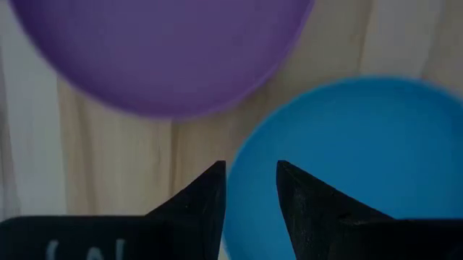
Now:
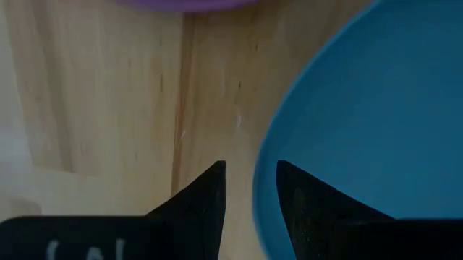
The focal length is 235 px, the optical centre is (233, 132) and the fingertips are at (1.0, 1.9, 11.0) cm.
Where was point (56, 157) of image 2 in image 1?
[83, 203]
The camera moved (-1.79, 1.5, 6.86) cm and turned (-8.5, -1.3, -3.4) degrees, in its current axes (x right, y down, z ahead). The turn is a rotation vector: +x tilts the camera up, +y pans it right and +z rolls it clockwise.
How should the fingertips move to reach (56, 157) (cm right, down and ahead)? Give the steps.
In image 1: (83, 203)
Lens distortion: small
Corrected for the turn = (83, 203) rotated by (8.5, 1.3, 3.4) degrees = (92, 157)
Parallax in x = 92 - 56 = 36 px
Pixels from centre = 92 - 233 = -141 px
Depth = (focal length * move right - pixels from centre * move ahead) / parallax = (235 * (-1.79) - (-141) * 6.86) / 36 = (-420.65 - (-967.26)) / 36 = 546.61 / 36 = 15.2 cm
Right of the camera ≈ -11.6 cm
Down from the camera ≈ 1.6 cm
From the fingertips = (right, down, depth) - fingertips = (-11.6, 1.6, 15.2) - (1.0, 1.9, 11.0) = (-12.6, -0.3, 4.2) cm
Would closing now pinch that exact spot? no
